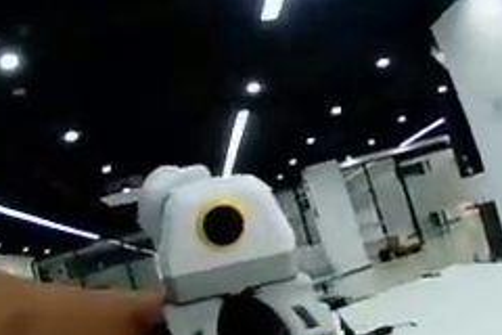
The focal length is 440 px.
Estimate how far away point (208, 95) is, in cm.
397.8
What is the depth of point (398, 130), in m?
5.511
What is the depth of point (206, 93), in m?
3.940
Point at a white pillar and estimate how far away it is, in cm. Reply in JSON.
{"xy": [337, 227], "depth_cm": 559.8}
